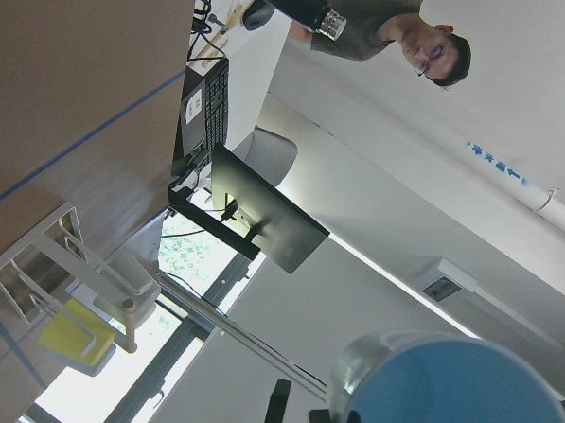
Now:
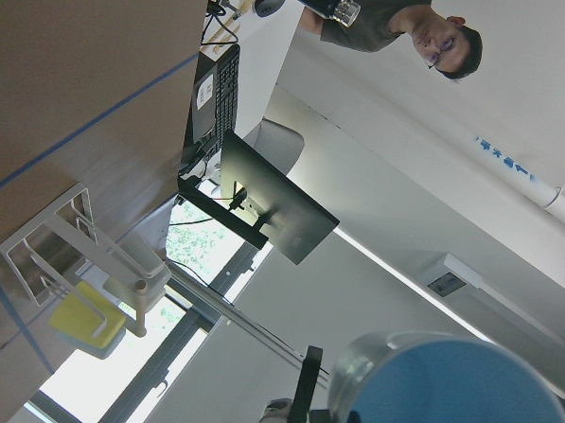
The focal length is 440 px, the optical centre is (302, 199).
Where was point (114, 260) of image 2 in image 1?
[101, 279]
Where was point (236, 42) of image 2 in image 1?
[223, 56]
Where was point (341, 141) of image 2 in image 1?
[334, 148]
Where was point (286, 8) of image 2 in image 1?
[273, 22]
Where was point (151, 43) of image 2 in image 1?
[136, 63]
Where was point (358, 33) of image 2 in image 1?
[348, 42]
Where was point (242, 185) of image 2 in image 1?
[233, 197]
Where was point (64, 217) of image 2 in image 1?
[52, 236]
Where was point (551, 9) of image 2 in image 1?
[539, 15]
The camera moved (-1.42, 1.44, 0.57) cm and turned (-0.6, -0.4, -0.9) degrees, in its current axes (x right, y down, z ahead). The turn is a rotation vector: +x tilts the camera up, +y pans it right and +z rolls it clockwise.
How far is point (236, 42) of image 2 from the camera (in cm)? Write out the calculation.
In image 1: (223, 56)
Lens distortion: small
With the camera's turn undone = (223, 56) rotated by (0.6, 0.4, 0.9) degrees = (228, 50)
Shift in x = 228 - 236 = -8 px, too small to triangulate
Estimated depth ≈ 106.3 cm
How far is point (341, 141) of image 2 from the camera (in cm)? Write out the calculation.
In image 1: (334, 148)
Lens distortion: small
With the camera's turn undone = (334, 148) rotated by (0.6, 0.4, 0.9) degrees = (338, 144)
Shift in x = 338 - 341 = -3 px, too small to triangulate
Estimated depth ≈ 237.6 cm
